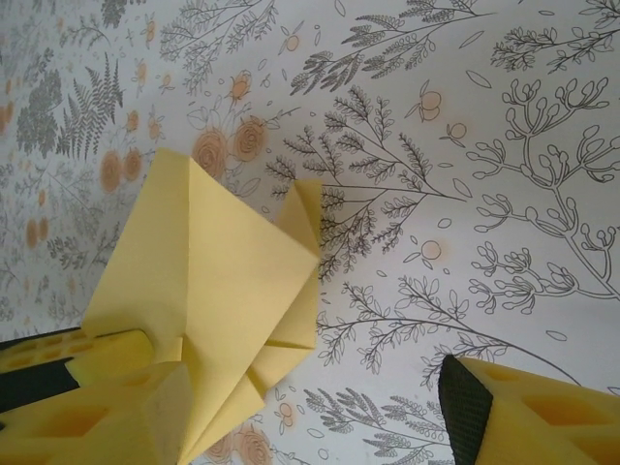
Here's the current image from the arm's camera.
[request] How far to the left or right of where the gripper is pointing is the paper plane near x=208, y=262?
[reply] left by 50 mm
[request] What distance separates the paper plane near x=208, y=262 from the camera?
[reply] approx. 181 mm
